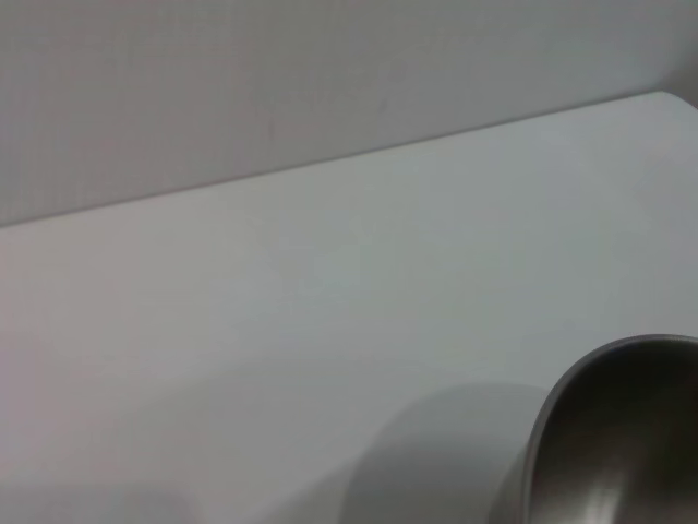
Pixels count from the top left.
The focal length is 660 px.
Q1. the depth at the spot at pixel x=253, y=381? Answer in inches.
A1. 12.1in.

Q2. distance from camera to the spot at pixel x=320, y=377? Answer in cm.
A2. 32.0cm.

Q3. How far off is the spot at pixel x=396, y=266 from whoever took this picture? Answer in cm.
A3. 39.2cm.

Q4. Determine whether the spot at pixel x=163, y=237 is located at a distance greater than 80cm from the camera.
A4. No.

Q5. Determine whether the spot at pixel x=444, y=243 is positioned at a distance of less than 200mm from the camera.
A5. No.

